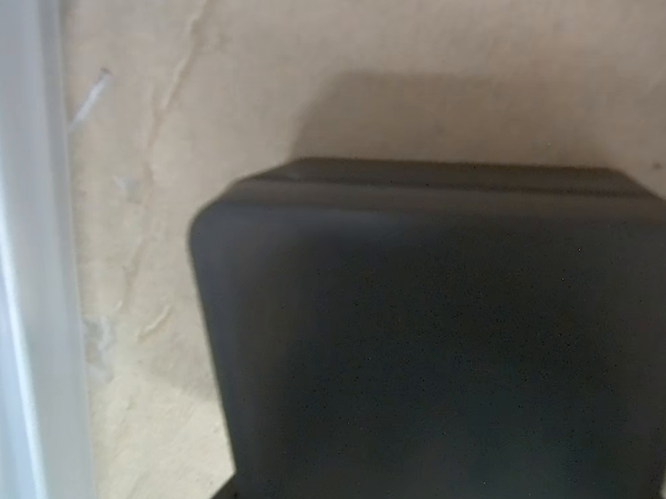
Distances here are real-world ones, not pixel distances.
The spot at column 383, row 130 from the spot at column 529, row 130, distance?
Approximately 0.025 m
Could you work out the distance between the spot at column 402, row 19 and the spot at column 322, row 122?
Approximately 0.022 m
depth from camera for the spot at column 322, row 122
Approximately 0.083 m
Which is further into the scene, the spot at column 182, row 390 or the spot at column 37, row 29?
The spot at column 182, row 390
